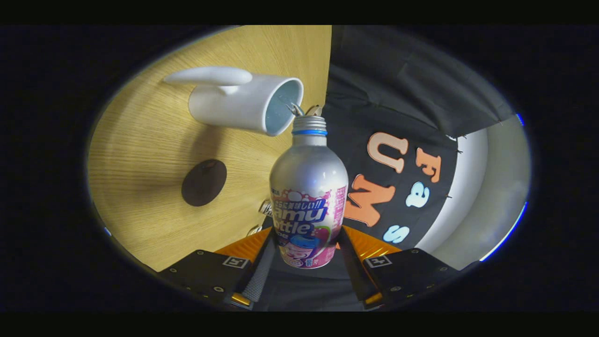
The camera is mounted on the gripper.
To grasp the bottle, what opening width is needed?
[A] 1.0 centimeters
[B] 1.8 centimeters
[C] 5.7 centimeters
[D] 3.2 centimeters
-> [C]
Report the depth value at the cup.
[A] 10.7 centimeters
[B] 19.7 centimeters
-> [A]
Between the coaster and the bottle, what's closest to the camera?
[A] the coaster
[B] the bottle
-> [B]
